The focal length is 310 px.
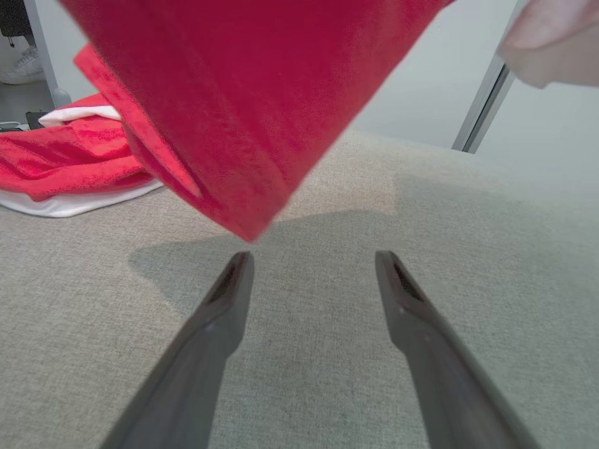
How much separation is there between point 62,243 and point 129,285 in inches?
2.35

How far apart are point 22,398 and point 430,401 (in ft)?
0.566

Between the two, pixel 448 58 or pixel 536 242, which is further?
pixel 448 58

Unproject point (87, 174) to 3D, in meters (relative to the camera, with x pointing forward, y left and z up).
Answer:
(0.216, 0.145, 0.034)

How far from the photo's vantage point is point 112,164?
22.5cm

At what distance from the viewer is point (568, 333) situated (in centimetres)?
18.8

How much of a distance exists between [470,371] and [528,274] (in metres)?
0.217

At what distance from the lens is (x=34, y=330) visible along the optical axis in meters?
0.160

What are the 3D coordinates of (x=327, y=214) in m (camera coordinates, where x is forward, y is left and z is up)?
(0.249, -0.022, 0.008)

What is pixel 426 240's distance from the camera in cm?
23.8

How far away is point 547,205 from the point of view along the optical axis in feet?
1.002

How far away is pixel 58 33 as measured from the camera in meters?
0.634

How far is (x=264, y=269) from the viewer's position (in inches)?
7.91

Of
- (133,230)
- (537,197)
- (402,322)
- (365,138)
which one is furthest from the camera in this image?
(365,138)

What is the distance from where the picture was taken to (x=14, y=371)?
145mm

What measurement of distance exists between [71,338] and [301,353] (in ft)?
0.379

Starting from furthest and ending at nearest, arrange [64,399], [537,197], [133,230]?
[537,197]
[133,230]
[64,399]

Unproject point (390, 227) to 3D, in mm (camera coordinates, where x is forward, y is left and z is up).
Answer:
(245, -73, -2)

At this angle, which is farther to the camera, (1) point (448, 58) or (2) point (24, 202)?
(1) point (448, 58)

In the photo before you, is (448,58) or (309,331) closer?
(309,331)

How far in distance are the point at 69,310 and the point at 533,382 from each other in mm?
258

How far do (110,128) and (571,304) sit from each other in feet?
1.205

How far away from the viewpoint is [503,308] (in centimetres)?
19.7
